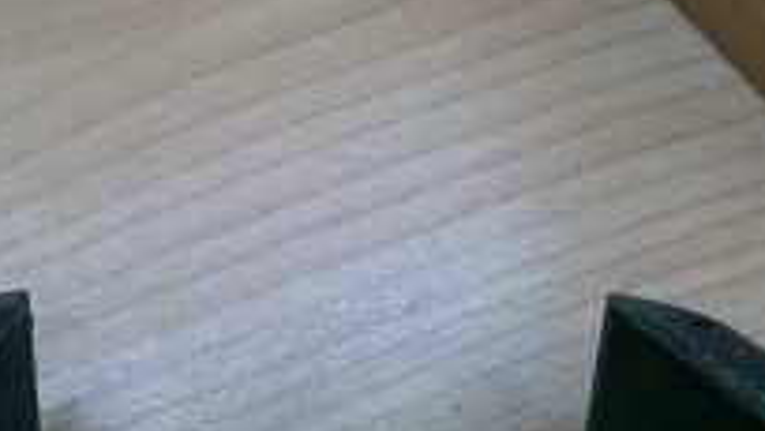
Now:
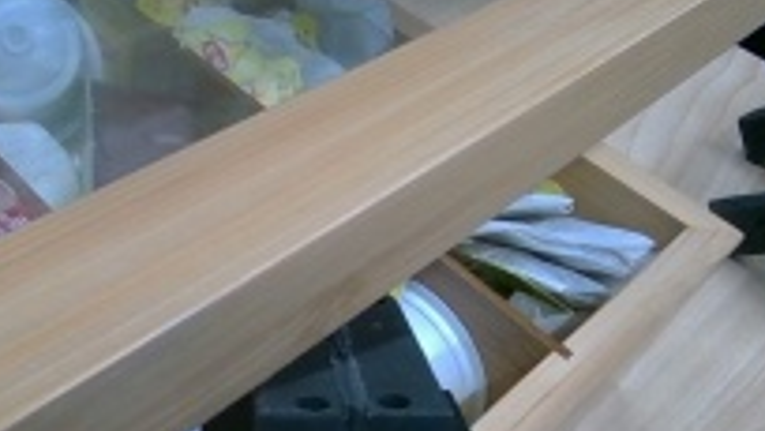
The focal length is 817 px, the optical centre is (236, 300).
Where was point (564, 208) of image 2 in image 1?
out of view
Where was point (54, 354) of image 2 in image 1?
out of view
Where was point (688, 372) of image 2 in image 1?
out of view
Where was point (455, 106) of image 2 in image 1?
out of view
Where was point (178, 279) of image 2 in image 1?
out of view
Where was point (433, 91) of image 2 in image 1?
out of view
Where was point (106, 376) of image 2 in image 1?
out of view
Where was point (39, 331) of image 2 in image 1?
out of view
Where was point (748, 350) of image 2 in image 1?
out of view
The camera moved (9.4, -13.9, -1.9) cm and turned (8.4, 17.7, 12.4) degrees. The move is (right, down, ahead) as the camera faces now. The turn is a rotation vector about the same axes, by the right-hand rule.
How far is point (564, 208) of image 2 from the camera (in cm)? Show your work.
In image 1: out of view, so can't triangulate
Estimated depth: about 21.8 cm
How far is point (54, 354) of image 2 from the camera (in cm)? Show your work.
In image 1: out of view, so can't triangulate
Estimated depth: about 7.3 cm
